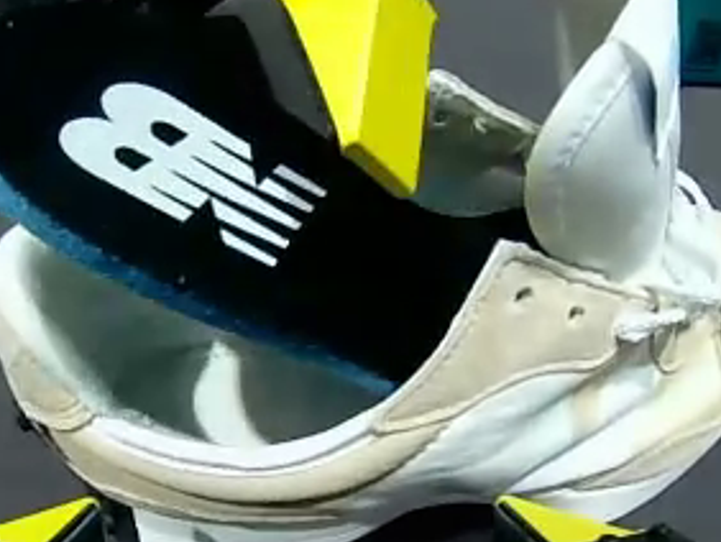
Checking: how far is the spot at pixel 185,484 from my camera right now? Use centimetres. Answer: 10.8 centimetres from the camera.
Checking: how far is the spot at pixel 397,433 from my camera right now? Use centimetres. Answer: 10.8 centimetres from the camera.
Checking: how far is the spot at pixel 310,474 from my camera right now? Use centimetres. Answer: 10.9 centimetres from the camera.
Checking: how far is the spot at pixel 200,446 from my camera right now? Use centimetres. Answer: 10.8 centimetres from the camera.
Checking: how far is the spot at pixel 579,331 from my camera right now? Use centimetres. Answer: 11.2 centimetres from the camera.
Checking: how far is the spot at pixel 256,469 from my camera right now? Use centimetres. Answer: 10.8 centimetres from the camera.
